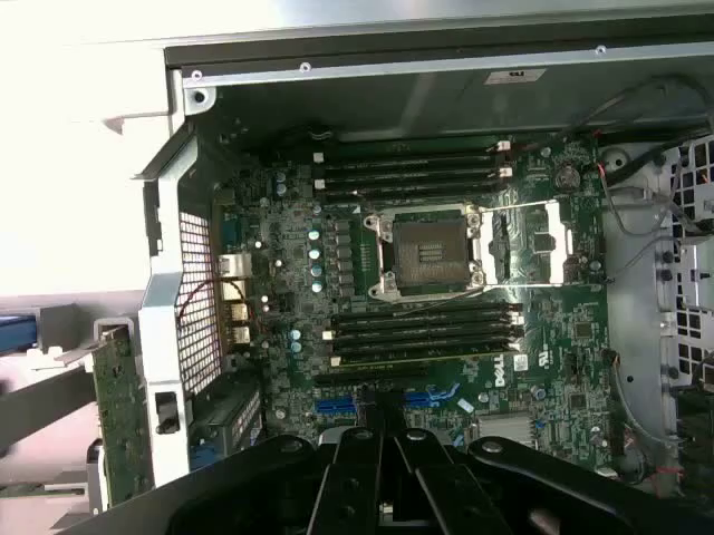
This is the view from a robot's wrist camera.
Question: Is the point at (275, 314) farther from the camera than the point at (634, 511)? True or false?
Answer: true

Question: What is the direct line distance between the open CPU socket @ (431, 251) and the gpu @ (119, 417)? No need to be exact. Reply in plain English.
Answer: 26 centimeters or so.

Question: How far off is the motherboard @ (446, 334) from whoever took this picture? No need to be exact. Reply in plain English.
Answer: The camera is 35 centimeters from the motherboard @ (446, 334).

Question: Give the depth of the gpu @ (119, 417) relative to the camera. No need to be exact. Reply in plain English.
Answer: About 31 centimeters.

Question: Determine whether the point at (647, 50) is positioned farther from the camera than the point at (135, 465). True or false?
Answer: false

